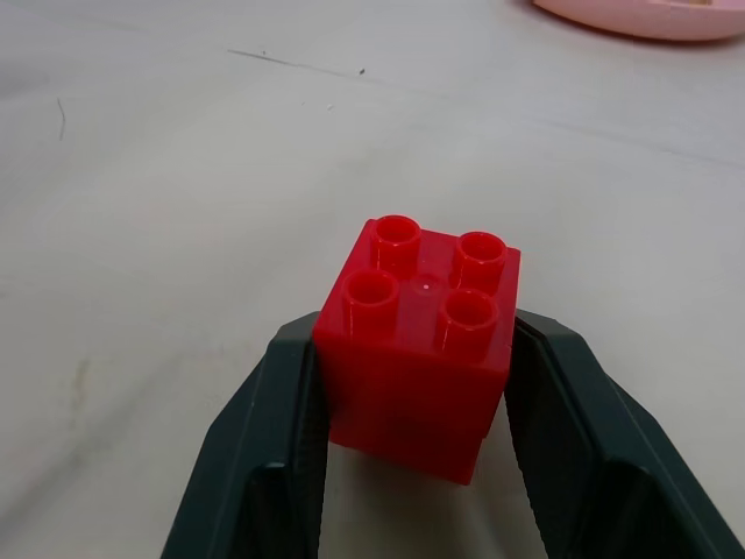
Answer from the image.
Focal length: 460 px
breadth of the red cube at (412,332) = 0.032 m
approx. length of the red cube at (412,332) = 0.046 m
